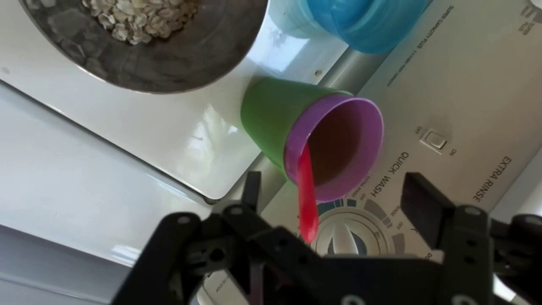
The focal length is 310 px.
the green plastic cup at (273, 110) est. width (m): 0.06
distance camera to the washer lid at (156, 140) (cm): 25
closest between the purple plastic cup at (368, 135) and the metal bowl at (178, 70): metal bowl
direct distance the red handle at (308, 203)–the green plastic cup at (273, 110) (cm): 9
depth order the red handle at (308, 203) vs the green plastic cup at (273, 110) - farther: green plastic cup
